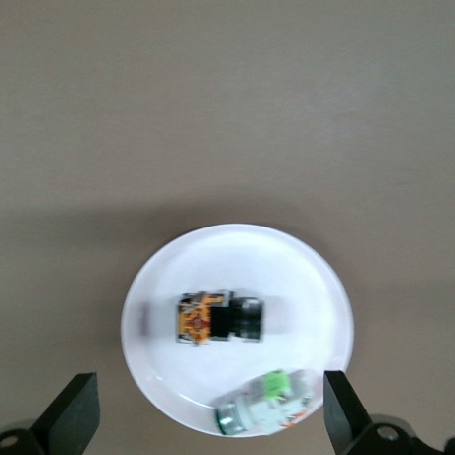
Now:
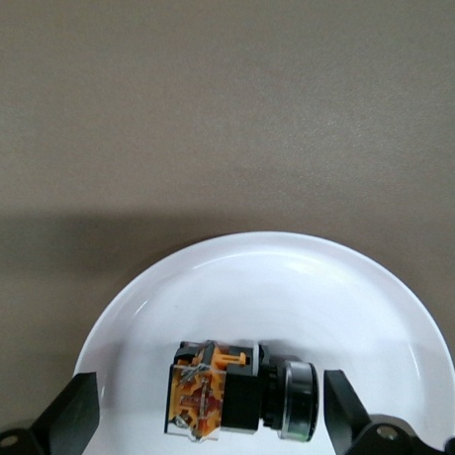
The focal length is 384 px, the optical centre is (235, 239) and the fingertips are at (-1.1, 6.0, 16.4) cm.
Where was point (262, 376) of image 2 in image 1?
[231, 306]
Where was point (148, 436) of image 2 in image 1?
[168, 346]
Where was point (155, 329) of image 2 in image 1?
[168, 286]
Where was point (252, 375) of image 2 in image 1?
[225, 306]
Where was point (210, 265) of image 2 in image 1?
[198, 245]
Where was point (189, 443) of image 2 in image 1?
[192, 347]
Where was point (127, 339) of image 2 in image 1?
[151, 293]
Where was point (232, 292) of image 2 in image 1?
[212, 260]
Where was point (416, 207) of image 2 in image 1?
[324, 200]
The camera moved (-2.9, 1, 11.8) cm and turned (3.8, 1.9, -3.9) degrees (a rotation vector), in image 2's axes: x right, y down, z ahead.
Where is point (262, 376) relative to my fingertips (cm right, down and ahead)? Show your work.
In image 1: (231, 306)
Lens distortion: small
Without the rotation = (231, 306) rotated by (-3.8, -1.9, 3.9) degrees = (213, 332)
Disparity in x = 213 - 262 = -49 px
Pixels from centre = 213 - 235 = -22 px
Depth = (focal length * move right - pixels from centre * move ahead) / disparity = (384 * (-2.9) - (-22) * 11.8) / (-49) = (-1113.6 - (-259.6)) / (-49) = -854 / (-49) = 17.4 cm
Right of the camera = (x - centre x) * depth / focal length = (262 - 235) * 17.4 / 384 = 1.2 cm
Down from the camera = (y - centre y) * depth / focal length = (376 - 239) * 17.4 / 384 = 6.2 cm
Offset = (right, down, depth) - fingertips = (1.2, 6.2, 17.4) - (-1.1, 6.0, 16.4) = (2.3, 0.2, 1.0) cm
Is that point where the fingertips would close? maybe
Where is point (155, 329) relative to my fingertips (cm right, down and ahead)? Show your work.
In image 1: (168, 286)
Lens distortion: small
Without the rotation = (168, 286) rotated by (-3.8, -1.9, 3.9) degrees = (150, 307)
Disparity in y = 307 - 329 = -22 px
Pixels from centre = 307 - 239 = 68 px
Depth = (focal length * move down - pixels from centre * move ahead) / disparity = (384 * 1 - 68 * 11.8) / (-22) = (384 - 802.4) / (-22) = -418.4 / (-22) = 19.0 cm
Right of the camera = (x - centre x) * depth / focal length = (155 - 235) * 19.0 / 384 = -4.0 cm
Down from the camera = (y - centre y) * depth / focal length = (329 - 239) * 19.0 / 384 = 4.5 cm
Offset = (right, down, depth) - fingertips = (-4.0, 4.5, 19.0) - (-1.1, 6.0, 16.4) = (-2.9, -1.5, 2.6) cm
Is that point where the fingertips would close? no
